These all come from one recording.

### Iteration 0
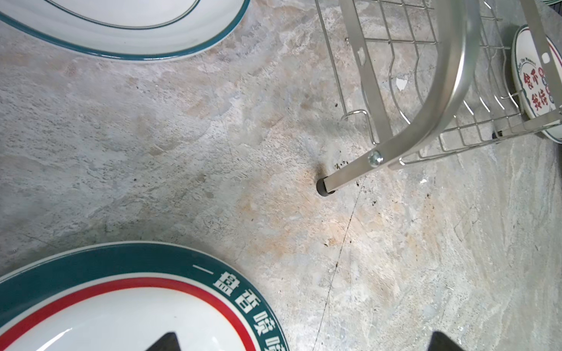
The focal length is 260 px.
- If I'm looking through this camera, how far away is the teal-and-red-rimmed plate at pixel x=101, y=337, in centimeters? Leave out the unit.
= 15.7
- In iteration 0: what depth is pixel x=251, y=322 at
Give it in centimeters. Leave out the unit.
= 17.1

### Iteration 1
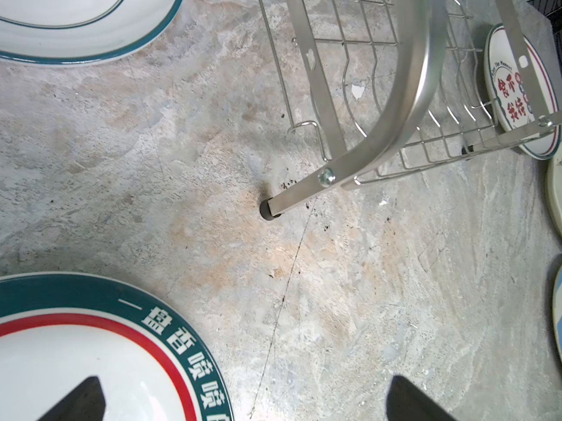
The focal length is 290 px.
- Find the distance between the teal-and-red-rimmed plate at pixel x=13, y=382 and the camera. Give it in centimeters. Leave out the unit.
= 13.5
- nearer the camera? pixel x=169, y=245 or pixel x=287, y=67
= pixel x=169, y=245
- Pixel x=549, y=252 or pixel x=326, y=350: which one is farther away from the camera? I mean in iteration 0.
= pixel x=549, y=252

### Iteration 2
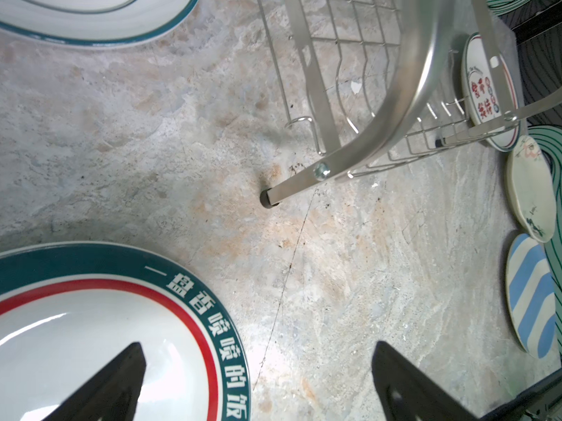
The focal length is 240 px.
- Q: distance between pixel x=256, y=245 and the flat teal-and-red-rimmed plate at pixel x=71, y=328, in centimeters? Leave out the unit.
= 13.0
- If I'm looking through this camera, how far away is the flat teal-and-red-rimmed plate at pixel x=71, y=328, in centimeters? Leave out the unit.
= 12.8
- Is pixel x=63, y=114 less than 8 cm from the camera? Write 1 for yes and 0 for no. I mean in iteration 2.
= 0

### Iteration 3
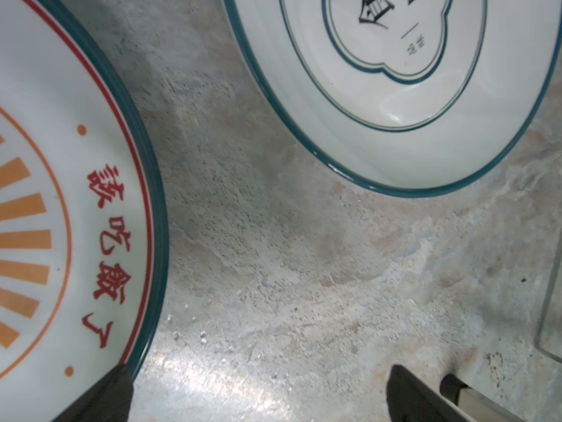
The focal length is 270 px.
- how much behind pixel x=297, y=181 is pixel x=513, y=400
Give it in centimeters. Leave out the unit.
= 7.8
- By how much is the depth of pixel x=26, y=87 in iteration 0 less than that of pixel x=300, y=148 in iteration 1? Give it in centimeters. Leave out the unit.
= 9.0
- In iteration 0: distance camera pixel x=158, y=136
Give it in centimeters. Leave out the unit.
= 19.6

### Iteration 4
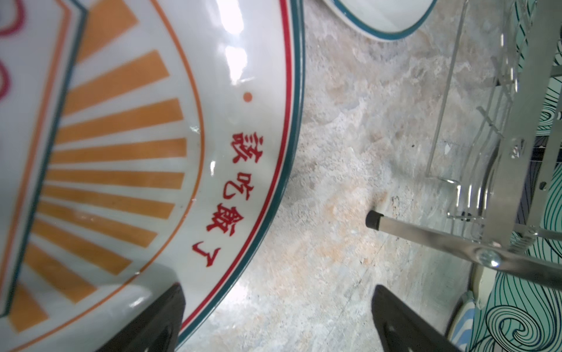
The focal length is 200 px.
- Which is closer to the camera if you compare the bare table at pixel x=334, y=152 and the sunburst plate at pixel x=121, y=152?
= sunburst plate
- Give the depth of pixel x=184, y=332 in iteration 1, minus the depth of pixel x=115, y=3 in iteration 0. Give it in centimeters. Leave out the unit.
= -3.6
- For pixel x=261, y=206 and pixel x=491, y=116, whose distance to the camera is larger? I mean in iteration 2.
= pixel x=491, y=116

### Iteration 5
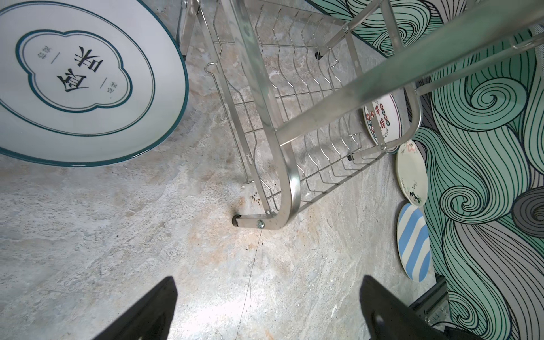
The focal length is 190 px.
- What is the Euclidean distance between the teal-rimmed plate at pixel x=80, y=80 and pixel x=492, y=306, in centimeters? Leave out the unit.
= 104.4
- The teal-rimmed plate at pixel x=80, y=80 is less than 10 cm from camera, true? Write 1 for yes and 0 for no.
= 0
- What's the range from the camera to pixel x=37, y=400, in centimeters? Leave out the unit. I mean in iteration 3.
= 9.6
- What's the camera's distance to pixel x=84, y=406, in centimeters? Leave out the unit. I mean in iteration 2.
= 5.7
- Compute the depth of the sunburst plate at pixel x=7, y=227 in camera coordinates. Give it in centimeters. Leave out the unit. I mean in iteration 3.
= 9.4
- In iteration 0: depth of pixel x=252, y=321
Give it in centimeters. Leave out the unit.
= 17.1
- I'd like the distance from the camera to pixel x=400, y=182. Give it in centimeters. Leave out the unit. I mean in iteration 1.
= 33.1
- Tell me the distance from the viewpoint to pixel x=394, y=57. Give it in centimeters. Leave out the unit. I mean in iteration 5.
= 7.4
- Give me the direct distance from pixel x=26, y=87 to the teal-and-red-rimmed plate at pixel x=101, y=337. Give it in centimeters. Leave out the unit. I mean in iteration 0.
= 14.9
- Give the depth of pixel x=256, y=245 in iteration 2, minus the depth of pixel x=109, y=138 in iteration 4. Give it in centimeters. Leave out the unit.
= 12.5
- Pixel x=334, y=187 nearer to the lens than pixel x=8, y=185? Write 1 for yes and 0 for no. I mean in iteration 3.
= 0
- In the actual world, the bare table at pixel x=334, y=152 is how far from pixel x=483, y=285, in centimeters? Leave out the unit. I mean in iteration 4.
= 70.0
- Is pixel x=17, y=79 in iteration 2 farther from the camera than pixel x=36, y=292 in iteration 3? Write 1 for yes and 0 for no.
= 1
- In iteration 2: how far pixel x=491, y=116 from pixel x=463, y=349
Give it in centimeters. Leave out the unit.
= 39.3
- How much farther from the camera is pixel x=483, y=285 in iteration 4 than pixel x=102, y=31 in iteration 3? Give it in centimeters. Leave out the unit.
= 42.4
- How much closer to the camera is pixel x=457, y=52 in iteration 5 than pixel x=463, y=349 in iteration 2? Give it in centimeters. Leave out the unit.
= 28.6
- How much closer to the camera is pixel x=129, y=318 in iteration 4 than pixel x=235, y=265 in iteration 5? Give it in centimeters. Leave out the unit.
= 17.4
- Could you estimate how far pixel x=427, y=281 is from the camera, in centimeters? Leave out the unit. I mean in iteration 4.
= 31.1
